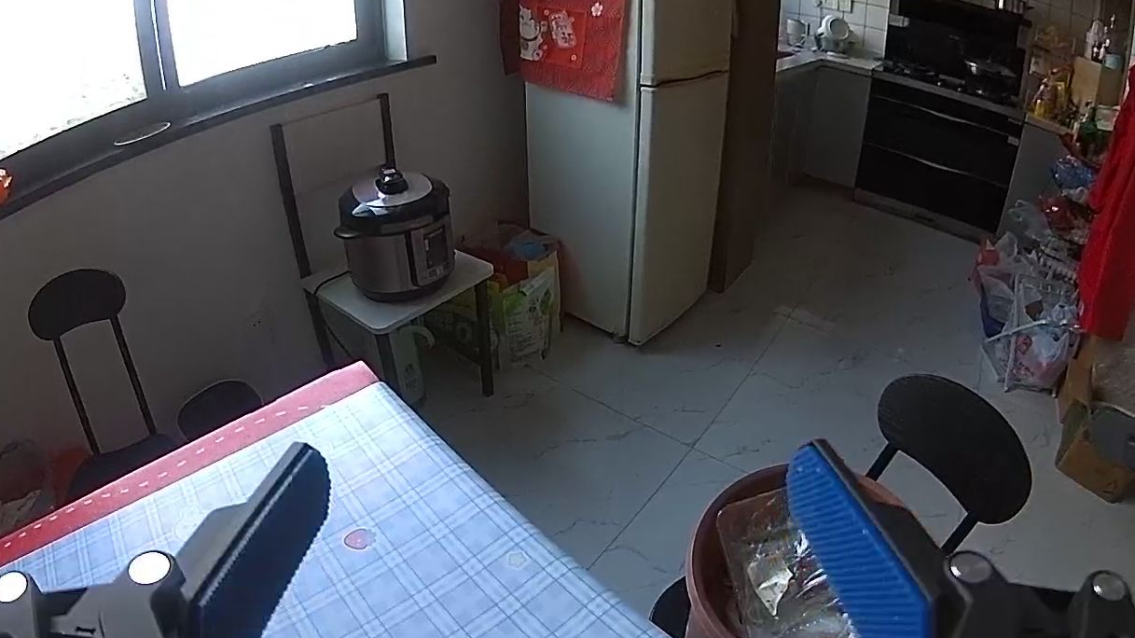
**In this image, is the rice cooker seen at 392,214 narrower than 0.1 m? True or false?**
false

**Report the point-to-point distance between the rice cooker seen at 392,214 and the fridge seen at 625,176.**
about 0.70 m

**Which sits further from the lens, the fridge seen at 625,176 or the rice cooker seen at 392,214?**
the fridge

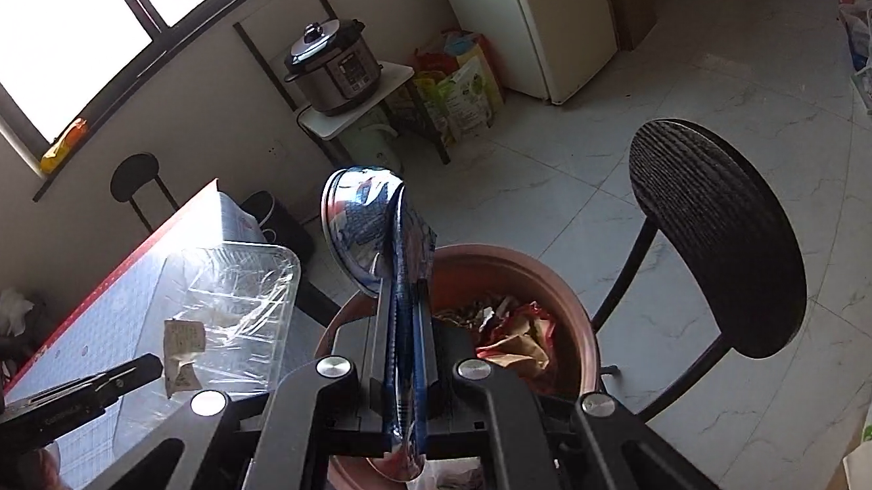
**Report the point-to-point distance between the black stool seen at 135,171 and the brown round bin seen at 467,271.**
about 1.24 m

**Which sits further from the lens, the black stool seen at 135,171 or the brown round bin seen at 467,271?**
the black stool

